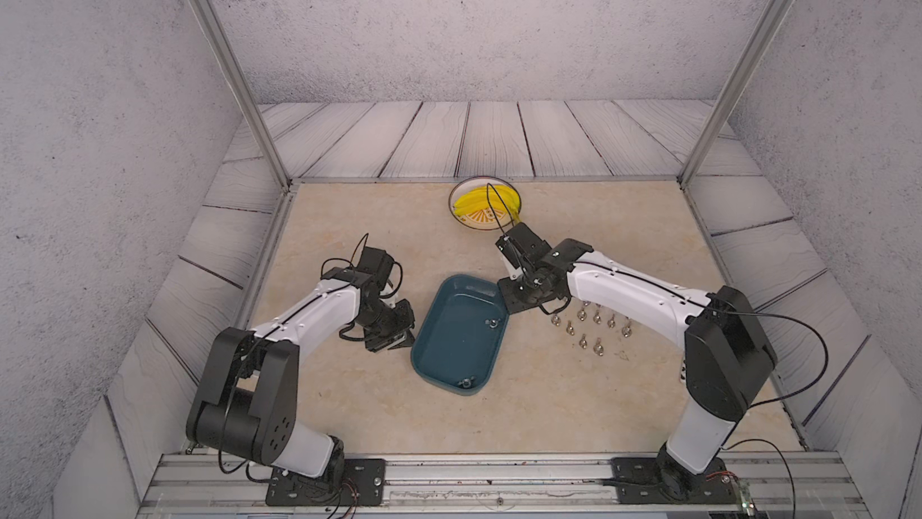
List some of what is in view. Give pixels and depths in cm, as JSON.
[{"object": "aluminium mounting rail", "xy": [414, 482], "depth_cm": 76.1}]
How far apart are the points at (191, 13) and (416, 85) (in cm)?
48.6
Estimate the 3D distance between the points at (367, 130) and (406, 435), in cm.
74.4
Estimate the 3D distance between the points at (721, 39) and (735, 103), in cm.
17.8
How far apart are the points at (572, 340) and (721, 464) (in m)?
0.325
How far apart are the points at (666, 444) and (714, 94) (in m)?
0.833
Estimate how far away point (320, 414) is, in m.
0.842
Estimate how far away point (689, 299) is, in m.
0.503
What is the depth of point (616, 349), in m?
0.910
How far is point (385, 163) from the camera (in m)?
1.235
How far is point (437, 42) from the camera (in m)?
0.969
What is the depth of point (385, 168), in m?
1.251
